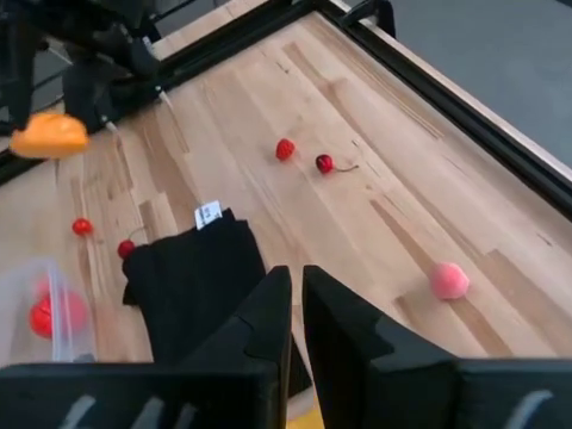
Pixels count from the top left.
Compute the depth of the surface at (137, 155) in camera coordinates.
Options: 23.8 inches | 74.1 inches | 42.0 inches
23.8 inches
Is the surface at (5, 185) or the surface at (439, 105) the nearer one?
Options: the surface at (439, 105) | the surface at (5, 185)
the surface at (439, 105)
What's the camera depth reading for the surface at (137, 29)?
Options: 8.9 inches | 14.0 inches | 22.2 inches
14.0 inches
